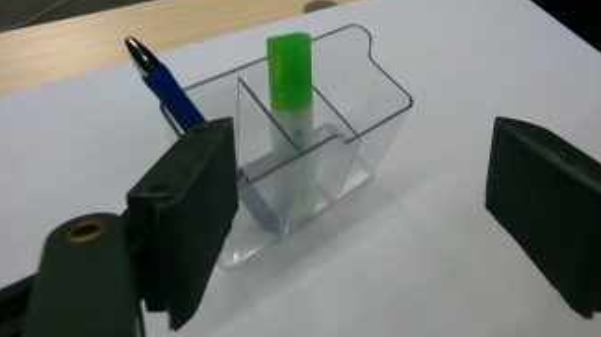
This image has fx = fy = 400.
- Does the green cap measure wider than 10 millimetres across? (Y/N)
- Y
- How long is the green cap, as best you can tell?
- ~41 millimetres
